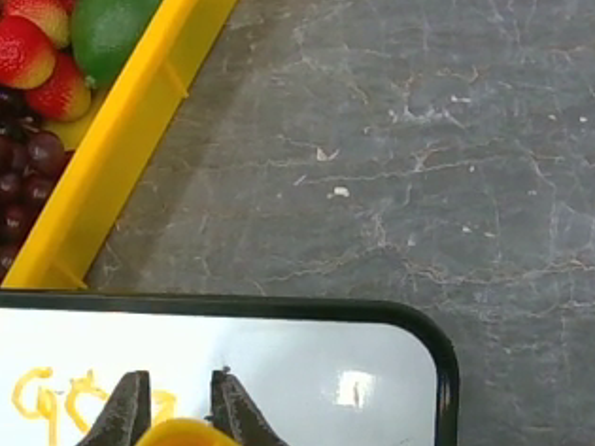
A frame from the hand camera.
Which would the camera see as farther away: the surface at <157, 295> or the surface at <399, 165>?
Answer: The surface at <399, 165> is deeper.
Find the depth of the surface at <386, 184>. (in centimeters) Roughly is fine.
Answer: It's roughly 38 cm from the lens.
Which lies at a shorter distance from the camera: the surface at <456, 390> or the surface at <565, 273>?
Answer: The surface at <456, 390> is closer.
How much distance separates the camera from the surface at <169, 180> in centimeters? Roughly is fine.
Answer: Maybe 41 cm.
